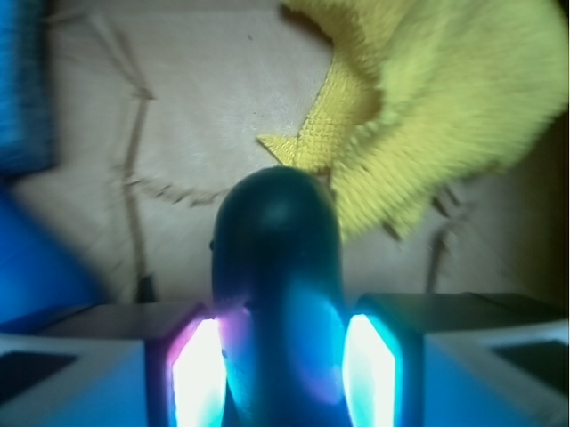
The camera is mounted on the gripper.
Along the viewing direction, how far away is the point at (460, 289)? 11.1 centimetres.
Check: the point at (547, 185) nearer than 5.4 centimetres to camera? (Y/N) N.
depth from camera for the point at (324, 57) 10.8 centimetres.
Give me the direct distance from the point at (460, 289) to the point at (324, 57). 10.3 centimetres.
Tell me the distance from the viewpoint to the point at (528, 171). 10.9 centimetres.
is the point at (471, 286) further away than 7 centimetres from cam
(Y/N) Y.
